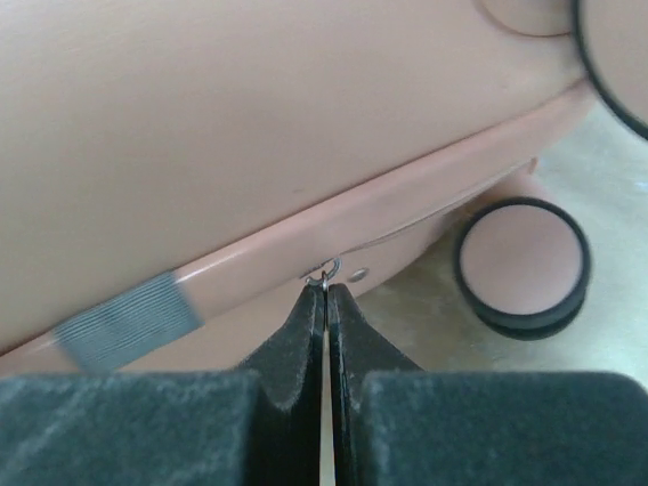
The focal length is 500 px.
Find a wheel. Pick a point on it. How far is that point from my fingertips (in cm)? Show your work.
Where the fingertips would meet: at (327, 307), depth ≈ 14.8 cm
Wheel: at (524, 262), depth ≈ 19.8 cm
Forward = object depth − fingertip depth = 19.8 − 14.8 = 5.0 cm
Right of the fingertips ≈ 7.8 cm
Down from the fingertips ≈ -0.9 cm
Straight-line distance = √(forward² + right² + down²) = √(5.0² + 7.8² + (-0.9)²) = 9.3 cm
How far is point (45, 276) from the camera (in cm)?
10.7
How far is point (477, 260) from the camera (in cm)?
20.5
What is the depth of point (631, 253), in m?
0.249
